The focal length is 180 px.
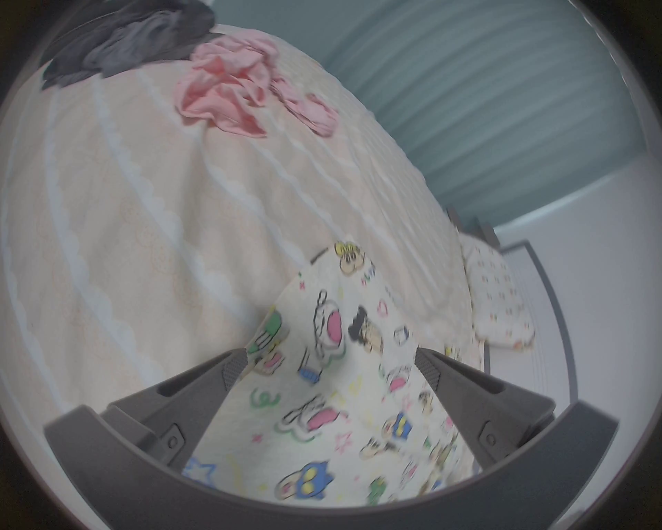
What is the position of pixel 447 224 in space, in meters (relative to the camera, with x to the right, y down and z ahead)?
(0.631, -0.216, 0.840)

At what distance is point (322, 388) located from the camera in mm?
137

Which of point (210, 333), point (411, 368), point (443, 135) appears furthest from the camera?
point (443, 135)

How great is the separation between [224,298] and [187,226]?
0.062 meters

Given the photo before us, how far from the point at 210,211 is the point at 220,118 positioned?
13.6 cm

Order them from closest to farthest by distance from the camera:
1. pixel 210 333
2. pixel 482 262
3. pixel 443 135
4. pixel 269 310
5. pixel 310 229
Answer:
pixel 210 333 < pixel 269 310 < pixel 310 229 < pixel 482 262 < pixel 443 135

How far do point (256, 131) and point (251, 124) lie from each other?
0.041 ft

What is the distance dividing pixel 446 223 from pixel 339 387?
976 mm

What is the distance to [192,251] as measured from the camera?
11.1 centimetres

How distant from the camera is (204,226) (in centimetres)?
12.3

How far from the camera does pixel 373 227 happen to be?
0.284 meters

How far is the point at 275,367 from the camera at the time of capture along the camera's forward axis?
0.117 metres

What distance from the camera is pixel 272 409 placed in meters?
0.101

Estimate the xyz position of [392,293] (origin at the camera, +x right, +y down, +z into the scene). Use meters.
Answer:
(0.092, 0.042, 0.255)

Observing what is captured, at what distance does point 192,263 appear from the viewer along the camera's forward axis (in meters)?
0.108

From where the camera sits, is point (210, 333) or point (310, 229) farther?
point (310, 229)

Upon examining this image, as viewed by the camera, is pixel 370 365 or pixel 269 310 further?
pixel 370 365

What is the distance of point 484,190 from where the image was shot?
101.9 cm

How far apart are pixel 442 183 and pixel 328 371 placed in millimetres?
1441

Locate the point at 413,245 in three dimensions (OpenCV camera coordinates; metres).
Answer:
(0.193, -0.045, 0.389)

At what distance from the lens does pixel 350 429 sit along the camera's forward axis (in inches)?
5.41

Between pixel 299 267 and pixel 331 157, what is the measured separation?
236 mm

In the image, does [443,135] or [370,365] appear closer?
[370,365]
